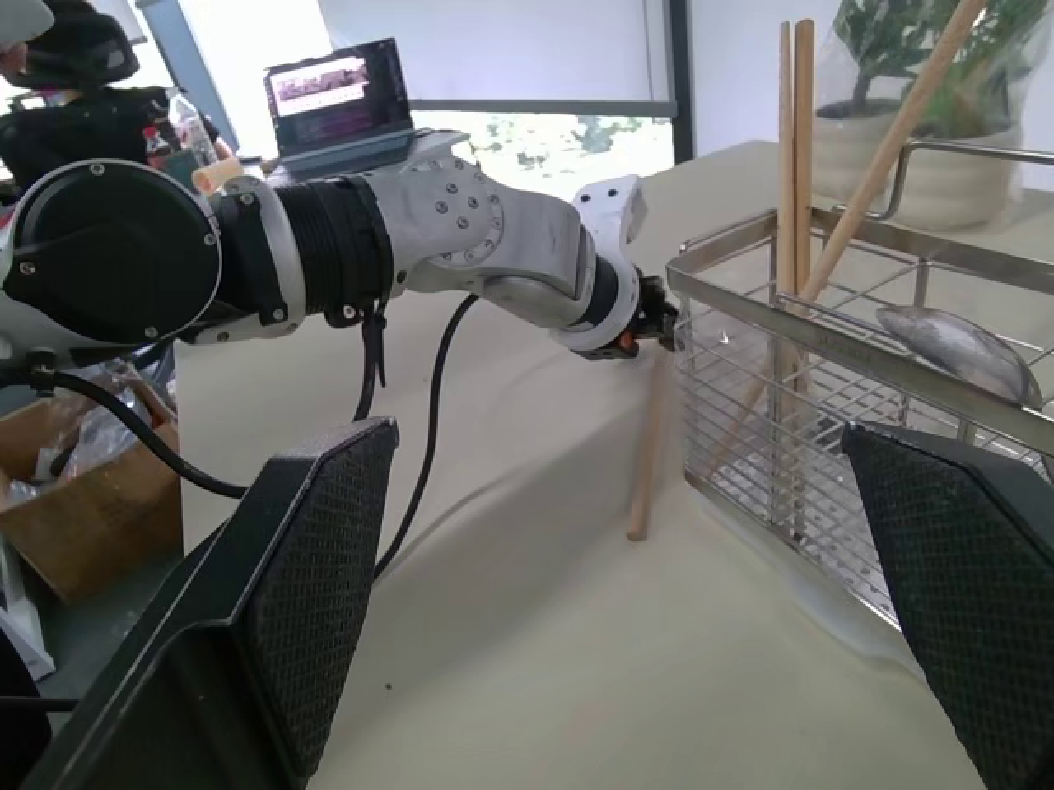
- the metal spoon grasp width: 1.6 centimeters
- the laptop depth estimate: 134.8 centimeters
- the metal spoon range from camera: 18.6 centimeters
